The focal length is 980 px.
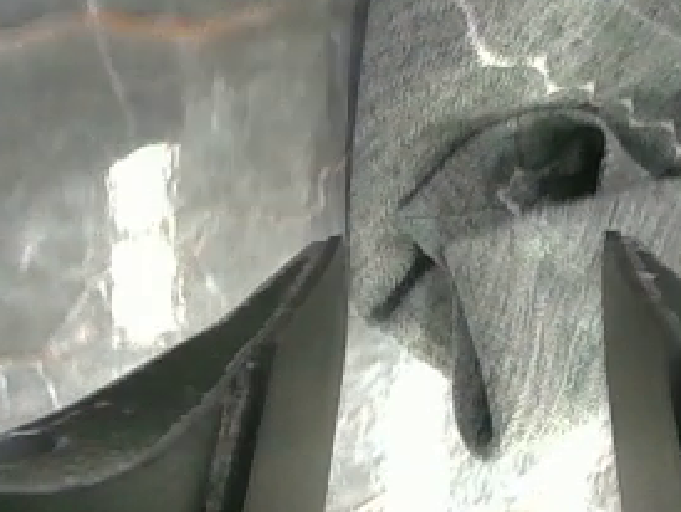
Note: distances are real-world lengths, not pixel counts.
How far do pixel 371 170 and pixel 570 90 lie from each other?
49mm

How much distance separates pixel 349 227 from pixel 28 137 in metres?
0.065

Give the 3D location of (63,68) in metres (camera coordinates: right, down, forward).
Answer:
(-0.043, -0.030, 0.159)

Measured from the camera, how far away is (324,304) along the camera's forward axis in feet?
0.433

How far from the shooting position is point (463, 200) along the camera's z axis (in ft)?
0.641

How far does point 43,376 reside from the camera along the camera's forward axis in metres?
0.181

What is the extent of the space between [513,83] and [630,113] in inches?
1.52

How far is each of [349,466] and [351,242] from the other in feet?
0.189

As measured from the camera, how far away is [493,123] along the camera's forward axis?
19.7 centimetres

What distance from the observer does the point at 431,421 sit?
0.236m

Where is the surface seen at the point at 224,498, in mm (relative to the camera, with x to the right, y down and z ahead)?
(-9, 20, 86)

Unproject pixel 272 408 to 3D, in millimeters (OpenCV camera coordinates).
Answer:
(-6, 15, 102)

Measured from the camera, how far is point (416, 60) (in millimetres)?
182

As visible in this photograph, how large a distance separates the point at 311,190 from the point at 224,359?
9.3 cm

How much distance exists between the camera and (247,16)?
0.169m

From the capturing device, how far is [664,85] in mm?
219

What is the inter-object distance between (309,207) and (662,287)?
90 millimetres

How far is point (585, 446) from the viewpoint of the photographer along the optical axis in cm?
27.3
